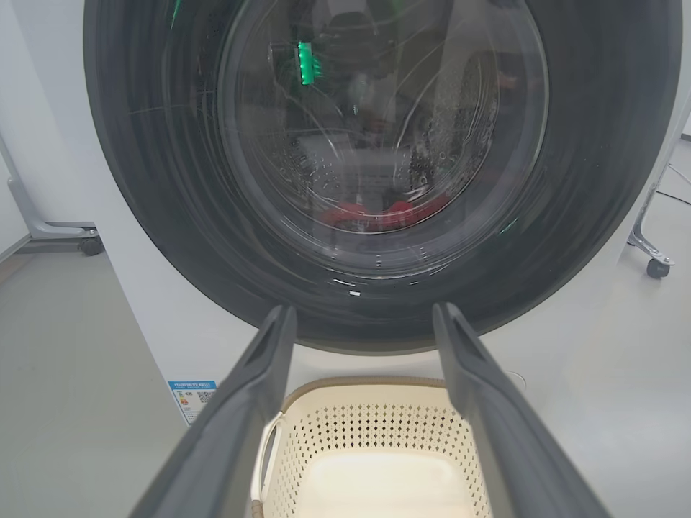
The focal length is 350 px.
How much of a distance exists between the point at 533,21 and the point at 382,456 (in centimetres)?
54.2

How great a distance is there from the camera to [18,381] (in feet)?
1.688

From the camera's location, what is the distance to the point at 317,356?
1.501ft

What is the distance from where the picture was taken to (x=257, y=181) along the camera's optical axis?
36.2cm

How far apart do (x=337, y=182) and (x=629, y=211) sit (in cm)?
29.2

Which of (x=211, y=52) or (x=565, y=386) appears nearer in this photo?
(x=211, y=52)

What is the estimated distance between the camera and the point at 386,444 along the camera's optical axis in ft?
1.646

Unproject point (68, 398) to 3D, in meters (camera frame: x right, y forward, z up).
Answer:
(-0.407, 0.506, -0.204)

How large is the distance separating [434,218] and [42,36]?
0.391 m

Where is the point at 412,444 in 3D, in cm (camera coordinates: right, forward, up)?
(10.0, 49.6, -27.2)

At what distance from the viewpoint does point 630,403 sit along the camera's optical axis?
2.141 ft

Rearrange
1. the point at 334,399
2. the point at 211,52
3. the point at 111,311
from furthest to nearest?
the point at 111,311, the point at 334,399, the point at 211,52

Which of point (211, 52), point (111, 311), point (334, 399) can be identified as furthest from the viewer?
point (111, 311)

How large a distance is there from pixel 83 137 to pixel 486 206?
0.399m

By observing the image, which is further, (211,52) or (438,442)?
(438,442)

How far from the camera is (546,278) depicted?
0.354 metres

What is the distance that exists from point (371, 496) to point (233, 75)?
20.31 inches

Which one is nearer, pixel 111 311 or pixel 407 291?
pixel 407 291

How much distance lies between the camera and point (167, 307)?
1.381 ft

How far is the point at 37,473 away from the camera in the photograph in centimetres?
41.9

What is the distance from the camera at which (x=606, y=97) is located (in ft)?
0.912

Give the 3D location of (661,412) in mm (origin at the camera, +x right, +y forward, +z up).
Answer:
(639, 643, -310)

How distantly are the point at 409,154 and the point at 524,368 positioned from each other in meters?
0.332
